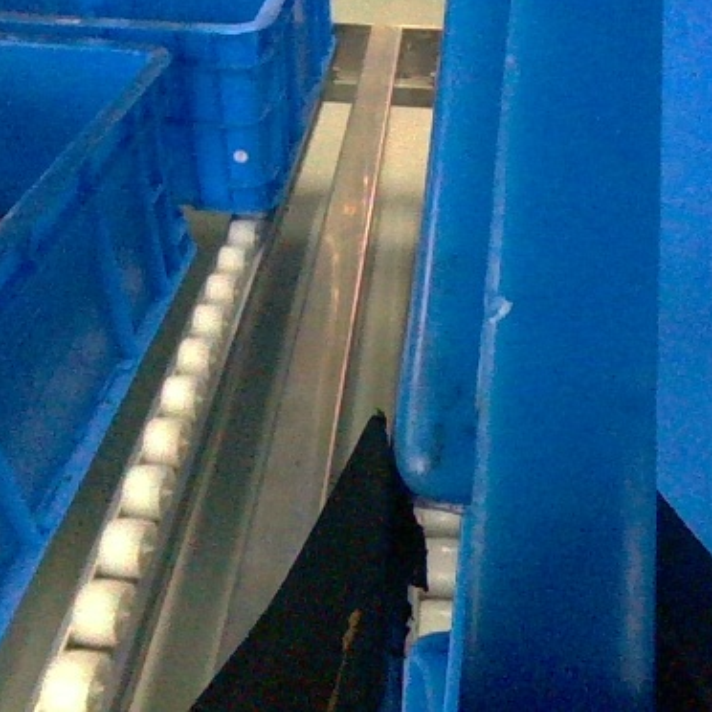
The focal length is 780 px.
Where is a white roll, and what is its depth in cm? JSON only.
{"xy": [102, 605], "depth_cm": 38.6}
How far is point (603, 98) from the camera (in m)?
0.073
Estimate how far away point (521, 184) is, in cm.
7.0
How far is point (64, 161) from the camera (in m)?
0.389
